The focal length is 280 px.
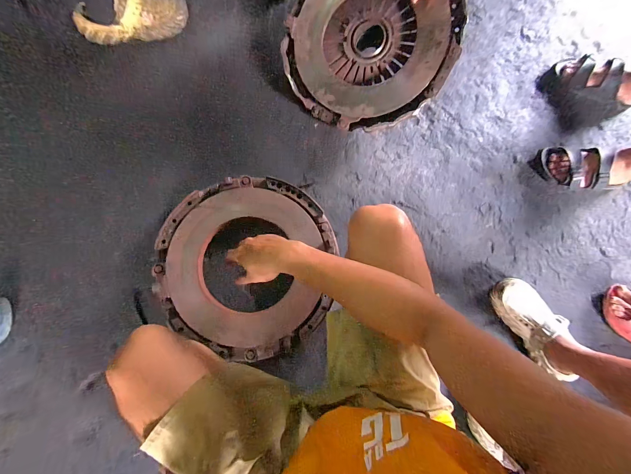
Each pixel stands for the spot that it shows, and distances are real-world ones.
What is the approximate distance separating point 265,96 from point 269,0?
0.36 metres

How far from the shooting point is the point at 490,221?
0.82m

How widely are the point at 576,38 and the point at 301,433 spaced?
1.41 meters

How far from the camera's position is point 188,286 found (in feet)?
2.33

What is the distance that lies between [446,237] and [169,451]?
769mm

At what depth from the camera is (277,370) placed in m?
0.67

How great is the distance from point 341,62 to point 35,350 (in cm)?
114.0

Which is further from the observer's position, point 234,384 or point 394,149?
point 394,149

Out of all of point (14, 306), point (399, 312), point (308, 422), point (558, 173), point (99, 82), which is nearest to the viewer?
point (399, 312)

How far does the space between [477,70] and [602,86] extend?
0.37 meters

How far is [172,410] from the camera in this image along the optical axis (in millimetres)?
400

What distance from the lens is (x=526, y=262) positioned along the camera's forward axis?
809 mm

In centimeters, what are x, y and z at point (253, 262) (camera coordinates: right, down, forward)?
(-9.8, 4.0, 43.7)

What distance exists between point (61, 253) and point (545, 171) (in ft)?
4.63

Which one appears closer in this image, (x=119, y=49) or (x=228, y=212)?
(x=228, y=212)

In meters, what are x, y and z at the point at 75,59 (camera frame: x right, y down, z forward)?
(-0.706, -0.522, 0.822)

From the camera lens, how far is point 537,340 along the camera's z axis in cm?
70.2

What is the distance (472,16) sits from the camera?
3.025 feet

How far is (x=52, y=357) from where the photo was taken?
76.6 cm

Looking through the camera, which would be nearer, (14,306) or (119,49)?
(14,306)

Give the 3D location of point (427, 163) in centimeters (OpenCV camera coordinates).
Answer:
(33.3, -21.7, 82.8)

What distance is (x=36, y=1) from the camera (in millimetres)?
668

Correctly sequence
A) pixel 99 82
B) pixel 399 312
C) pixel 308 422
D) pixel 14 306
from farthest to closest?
pixel 99 82 → pixel 14 306 → pixel 308 422 → pixel 399 312
